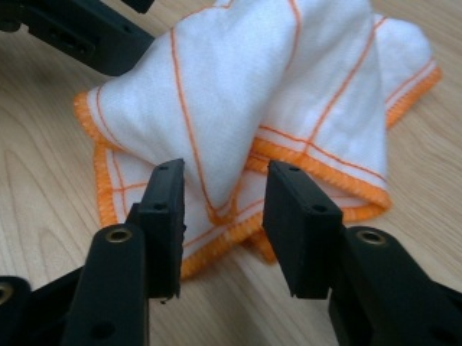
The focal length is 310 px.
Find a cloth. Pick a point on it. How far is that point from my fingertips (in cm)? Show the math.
Where the fingertips would meet: at (219, 196), depth ≈ 11.2 cm
Cloth: at (279, 80), depth ≈ 10.6 cm
Ahead = object depth - fingertip depth = 10.6 - 11.2 = -0.6 cm
Right of the fingertips ≈ 2.0 cm
Down from the fingertips ≈ -4.0 cm
Total distance = √(ahead² + right² + down²) = √((-0.6)² + 2.0² + (-4.0)²) = 4.5 cm
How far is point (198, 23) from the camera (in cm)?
11.2
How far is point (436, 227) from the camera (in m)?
0.139
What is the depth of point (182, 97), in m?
0.105
